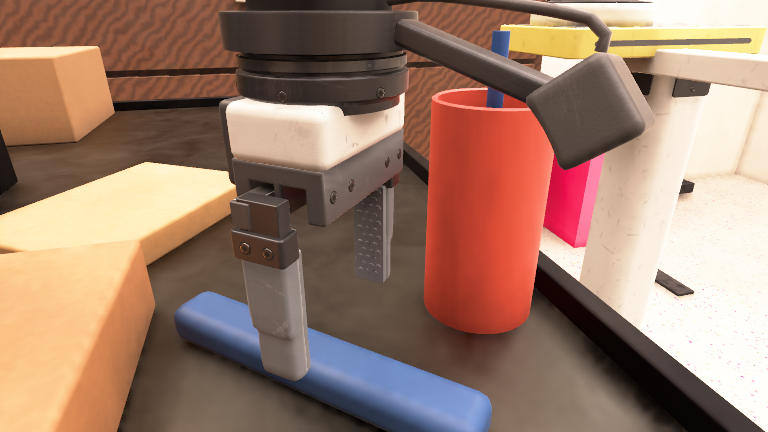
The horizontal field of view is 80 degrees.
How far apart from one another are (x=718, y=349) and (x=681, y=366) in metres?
1.681

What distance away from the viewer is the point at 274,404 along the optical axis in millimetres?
220

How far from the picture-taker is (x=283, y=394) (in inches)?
8.91

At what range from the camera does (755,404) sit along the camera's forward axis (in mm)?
1317

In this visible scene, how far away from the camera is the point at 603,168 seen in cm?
67.1

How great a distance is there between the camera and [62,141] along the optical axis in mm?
659

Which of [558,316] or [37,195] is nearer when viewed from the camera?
[558,316]

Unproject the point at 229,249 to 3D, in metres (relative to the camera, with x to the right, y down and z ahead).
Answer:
(-0.123, 0.027, 0.365)

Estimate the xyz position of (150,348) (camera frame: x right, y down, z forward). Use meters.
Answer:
(-0.131, 0.075, 0.257)

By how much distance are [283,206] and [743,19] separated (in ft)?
11.660

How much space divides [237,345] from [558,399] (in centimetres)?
16.2

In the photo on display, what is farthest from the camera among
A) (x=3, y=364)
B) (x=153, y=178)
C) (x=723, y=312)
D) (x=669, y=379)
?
(x=723, y=312)

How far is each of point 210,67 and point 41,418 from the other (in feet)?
4.938

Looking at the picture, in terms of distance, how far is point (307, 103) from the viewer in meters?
0.146

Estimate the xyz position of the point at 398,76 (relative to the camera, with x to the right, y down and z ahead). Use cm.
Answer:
(0.5, -4.8, 15.8)

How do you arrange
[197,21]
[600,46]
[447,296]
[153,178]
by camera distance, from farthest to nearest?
[197,21], [153,178], [447,296], [600,46]

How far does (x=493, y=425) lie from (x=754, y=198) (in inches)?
133.31

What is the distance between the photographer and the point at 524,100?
0.430 ft

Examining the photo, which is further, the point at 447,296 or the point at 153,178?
the point at 153,178

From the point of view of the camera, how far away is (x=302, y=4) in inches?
5.51

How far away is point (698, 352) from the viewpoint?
1519 mm

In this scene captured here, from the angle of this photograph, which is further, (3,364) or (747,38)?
(747,38)

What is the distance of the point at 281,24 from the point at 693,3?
10.613 ft
